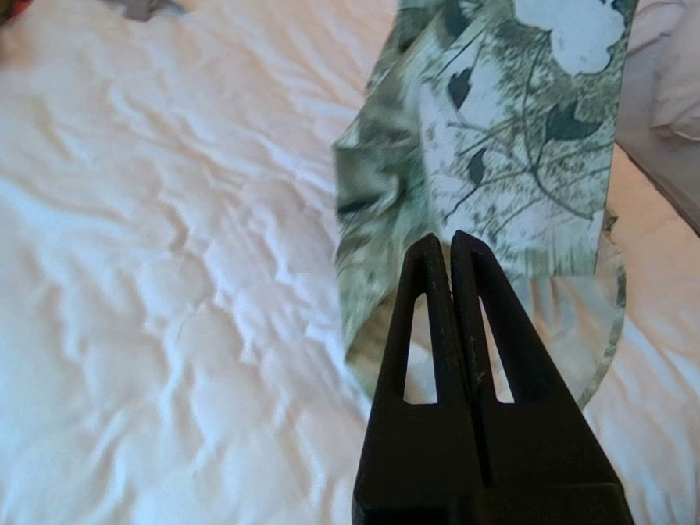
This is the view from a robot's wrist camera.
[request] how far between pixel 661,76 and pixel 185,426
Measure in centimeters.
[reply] roughly 110.6 cm
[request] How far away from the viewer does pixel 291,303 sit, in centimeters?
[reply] roughly 47.0 cm
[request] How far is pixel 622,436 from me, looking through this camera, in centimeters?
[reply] roughly 44.2 cm
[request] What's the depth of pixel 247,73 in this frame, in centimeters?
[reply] roughly 66.3 cm
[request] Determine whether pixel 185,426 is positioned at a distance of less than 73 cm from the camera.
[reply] yep
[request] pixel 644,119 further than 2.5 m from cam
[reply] nope
